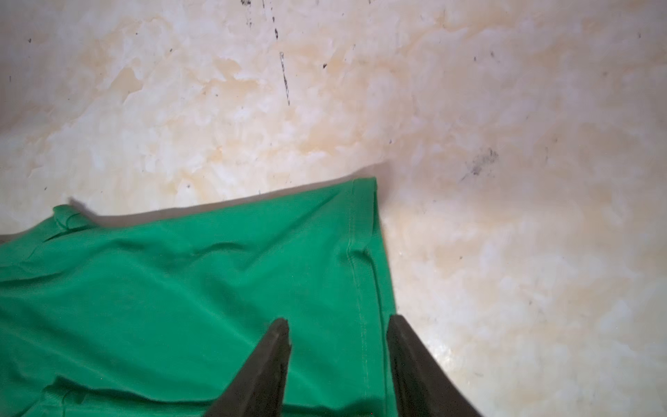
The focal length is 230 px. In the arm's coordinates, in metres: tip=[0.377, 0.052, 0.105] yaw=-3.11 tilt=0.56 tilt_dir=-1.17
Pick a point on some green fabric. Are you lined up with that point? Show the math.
Green fabric: at (137, 311)
Where the gripper would land: (360, 279)
Offset right in the picture ≈ -0.218 m
Offset up in the picture ≈ -0.040 m
Picture right, in the arm's axes = (cos(yaw), sin(yaw)) = (cos(-3.11), sin(-3.11)) = (-1.000, -0.032)
Picture up, in the arm's axes = (-sin(yaw), cos(yaw)) = (0.032, -1.000)
Move = offset right * picture right + offset up * picture up = -0.218 * (-1.000, -0.032) + (-0.040) * (0.032, -1.000) = (0.217, 0.047) m
Target = tip + move = (0.377, 0.052) + (0.217, 0.047) = (0.594, 0.099) m
Length of the move = sqrt(0.217^2 + 0.047^2) = 0.222 m
Lined up (within 0.02 m)? 0.222 >= 0.02, so no
